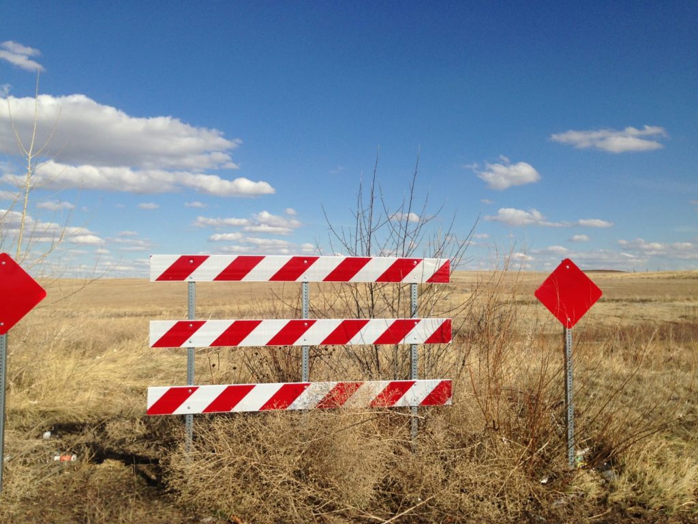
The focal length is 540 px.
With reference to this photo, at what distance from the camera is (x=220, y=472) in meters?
4.25

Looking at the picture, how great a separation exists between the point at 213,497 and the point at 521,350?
11.2 ft

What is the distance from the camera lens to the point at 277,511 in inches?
160

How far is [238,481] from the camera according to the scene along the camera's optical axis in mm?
4223

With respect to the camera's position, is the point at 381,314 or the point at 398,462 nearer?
the point at 398,462

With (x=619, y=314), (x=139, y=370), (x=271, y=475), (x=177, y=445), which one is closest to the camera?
(x=271, y=475)

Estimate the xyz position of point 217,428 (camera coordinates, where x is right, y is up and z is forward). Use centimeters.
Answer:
(-111, -141, 455)

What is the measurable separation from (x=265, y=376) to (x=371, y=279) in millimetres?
1568

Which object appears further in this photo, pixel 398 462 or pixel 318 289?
pixel 318 289

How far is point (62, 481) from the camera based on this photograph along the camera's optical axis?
4766mm

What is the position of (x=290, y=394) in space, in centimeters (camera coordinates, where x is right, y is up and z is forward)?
(-51, -115, 472)

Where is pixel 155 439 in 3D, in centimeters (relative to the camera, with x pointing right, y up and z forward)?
(-209, -191, 584)

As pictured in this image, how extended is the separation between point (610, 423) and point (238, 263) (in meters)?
3.71

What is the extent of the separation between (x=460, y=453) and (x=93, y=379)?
5.94 meters

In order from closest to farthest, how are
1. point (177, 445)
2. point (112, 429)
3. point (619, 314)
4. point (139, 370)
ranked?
point (177, 445)
point (112, 429)
point (139, 370)
point (619, 314)

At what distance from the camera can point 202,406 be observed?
4.64m

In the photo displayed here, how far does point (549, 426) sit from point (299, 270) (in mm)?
2647

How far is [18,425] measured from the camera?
20.9 feet

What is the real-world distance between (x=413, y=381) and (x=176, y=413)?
2.10 meters

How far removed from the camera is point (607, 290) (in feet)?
120

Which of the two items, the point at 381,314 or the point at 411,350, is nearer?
the point at 411,350

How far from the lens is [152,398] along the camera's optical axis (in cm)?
459

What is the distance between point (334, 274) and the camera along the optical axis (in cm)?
504
